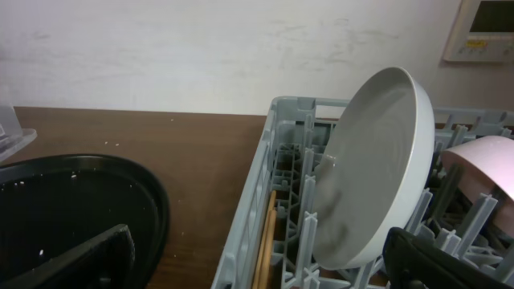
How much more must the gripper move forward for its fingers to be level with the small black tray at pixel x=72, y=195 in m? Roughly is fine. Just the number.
0.23

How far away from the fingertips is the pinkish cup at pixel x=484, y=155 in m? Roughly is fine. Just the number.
0.27

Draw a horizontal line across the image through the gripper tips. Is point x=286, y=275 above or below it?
below

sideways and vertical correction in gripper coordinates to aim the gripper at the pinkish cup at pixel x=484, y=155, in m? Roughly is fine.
right by 0.22, then down by 0.04

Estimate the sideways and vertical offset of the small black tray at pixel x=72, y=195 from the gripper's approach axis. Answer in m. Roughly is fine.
left by 0.26, then down by 0.15

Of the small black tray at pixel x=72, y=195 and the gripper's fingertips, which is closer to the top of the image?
the small black tray at pixel x=72, y=195

